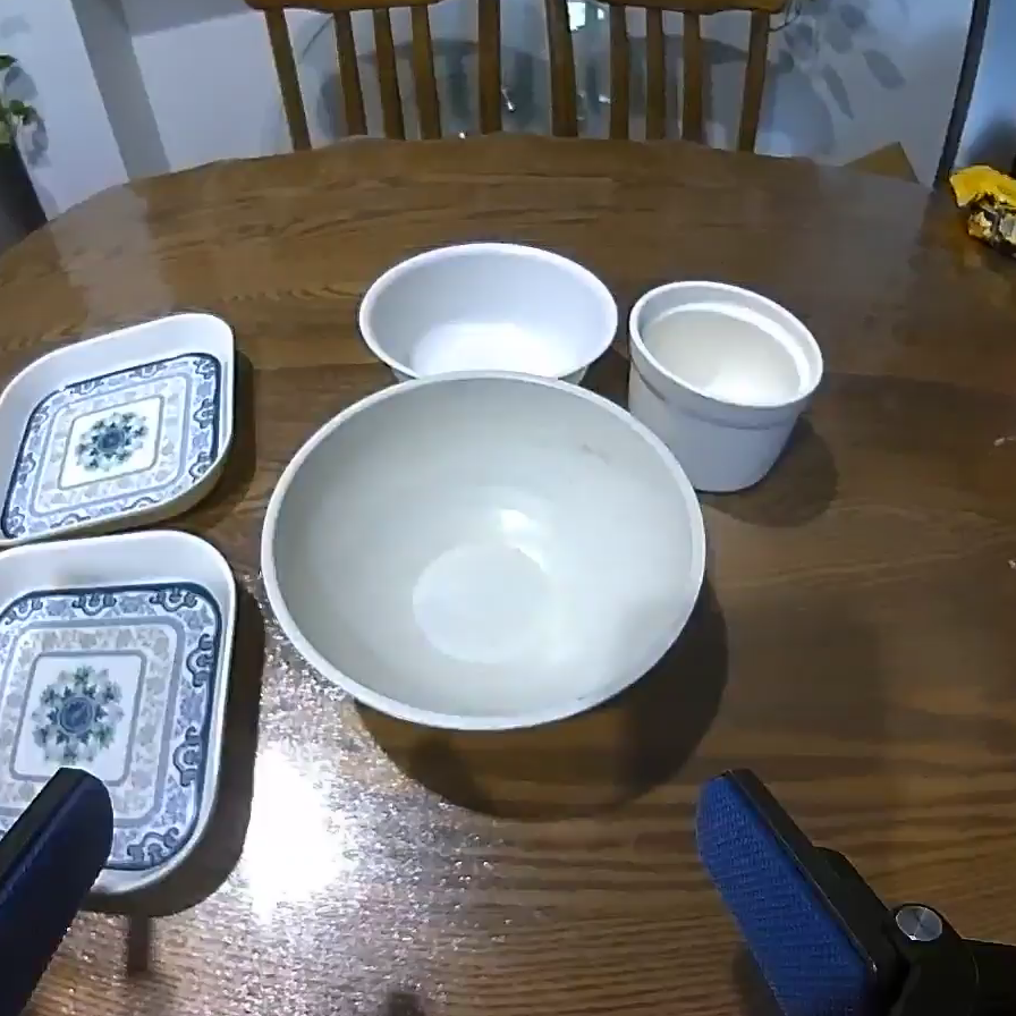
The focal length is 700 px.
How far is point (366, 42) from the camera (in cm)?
94.8
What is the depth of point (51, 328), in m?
0.425
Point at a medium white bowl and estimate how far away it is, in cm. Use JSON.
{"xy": [459, 308], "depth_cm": 34.0}
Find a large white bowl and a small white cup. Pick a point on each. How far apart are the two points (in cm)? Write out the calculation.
Large white bowl: at (484, 549), depth ≈ 26.9 cm
Small white cup: at (725, 370), depth ≈ 27.7 cm
Difference in the image plane ≈ 13.7 cm
Depth difference = 27.7 − 26.9 = 0.8 cm
Total distance = √(difference in the image plane² + depth difference²) = √(13.7² + 0.8²) = 13.7 cm
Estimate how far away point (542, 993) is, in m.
0.185
